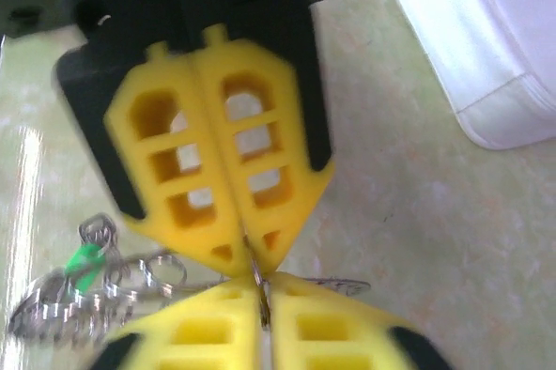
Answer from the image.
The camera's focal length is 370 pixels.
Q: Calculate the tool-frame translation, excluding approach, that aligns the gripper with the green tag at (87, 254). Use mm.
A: left by 129 mm and down by 115 mm
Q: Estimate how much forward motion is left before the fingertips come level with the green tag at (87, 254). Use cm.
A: 14 cm
